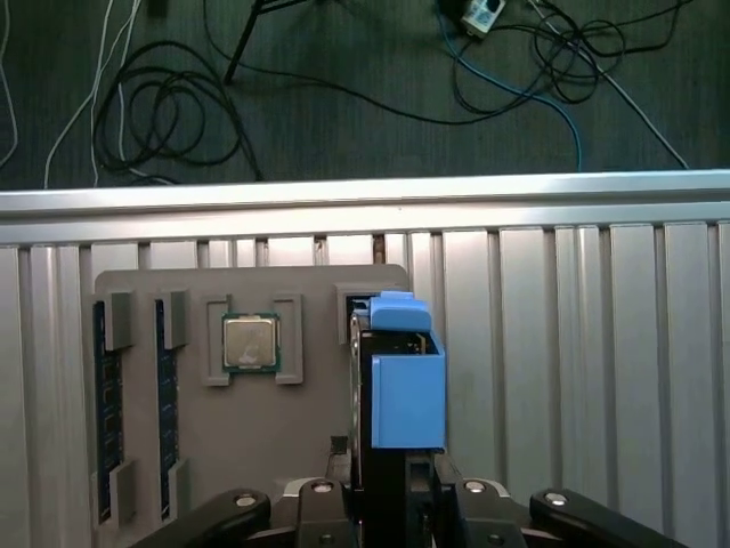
(1) Could you estimate how far the grey parts holder at 308,388 is from the camera in centimeters? Digits only.
Solution: 29.8
(2) Camera distance of the processor chip at 250,340 in centimeters? Digits only.
Solution: 28.6
(3) What is the distance between the point at 11,341 and the processor chip at 250,340, measured point to point in centimeters? Digits only.
Solution: 16.5
(4) Out of the point at 485,25 and the disk at 407,394, which is closer in?
Solution: disk at 407,394
(5) What's the extra depth of the point at 537,48 beyond the point at 681,359 in centimeters? Digits only.
Solution: 84.6
(6) the point at 560,504 vs the point at 11,341, which is further away
Solution: point at 11,341
(7) What is the distance between the camera and the point at 463,354 in centimeters? Digits only.
Solution: 31.2
(8) I want to know how far the grey parts holder at 308,388 is from the disk at 407,394. [centimeters] Digits only.
Solution: 19.3
